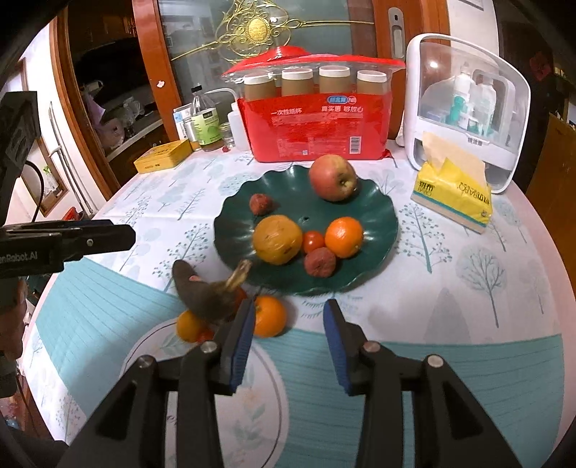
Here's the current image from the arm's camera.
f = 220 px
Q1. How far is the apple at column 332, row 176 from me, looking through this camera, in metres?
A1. 0.282 m

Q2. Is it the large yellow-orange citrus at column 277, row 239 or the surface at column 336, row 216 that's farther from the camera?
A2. The surface at column 336, row 216

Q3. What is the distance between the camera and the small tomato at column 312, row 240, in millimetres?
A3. 244 mm

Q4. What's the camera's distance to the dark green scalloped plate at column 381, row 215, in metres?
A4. 0.277 m

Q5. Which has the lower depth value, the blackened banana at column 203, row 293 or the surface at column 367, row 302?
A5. The blackened banana at column 203, row 293

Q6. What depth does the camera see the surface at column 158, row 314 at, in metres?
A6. 0.232 m

